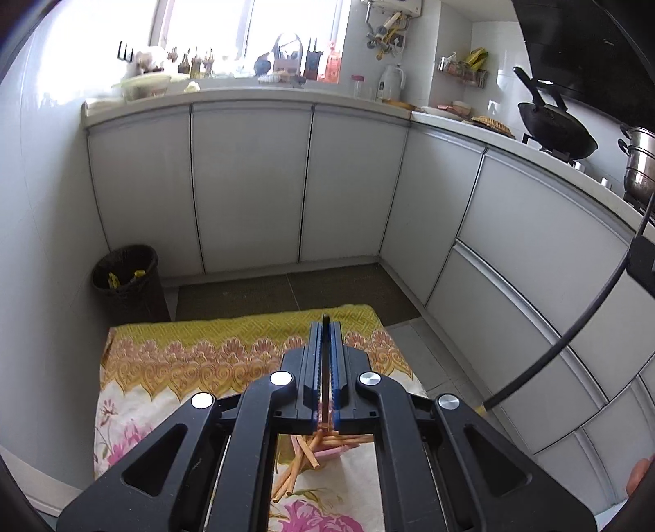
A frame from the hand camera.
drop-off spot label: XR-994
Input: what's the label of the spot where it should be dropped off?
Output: the drop-off spot is labelled XR-994.
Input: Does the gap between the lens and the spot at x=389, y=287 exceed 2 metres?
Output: no
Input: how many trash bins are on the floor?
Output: there is one bin on the floor.
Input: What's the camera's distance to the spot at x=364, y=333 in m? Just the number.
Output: 0.524
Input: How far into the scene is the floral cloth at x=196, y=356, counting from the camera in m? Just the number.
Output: 0.403
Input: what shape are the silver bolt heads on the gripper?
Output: round
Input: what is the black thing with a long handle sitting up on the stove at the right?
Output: it's a black pan.
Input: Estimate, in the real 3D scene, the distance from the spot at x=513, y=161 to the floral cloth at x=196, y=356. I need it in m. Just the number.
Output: 0.882
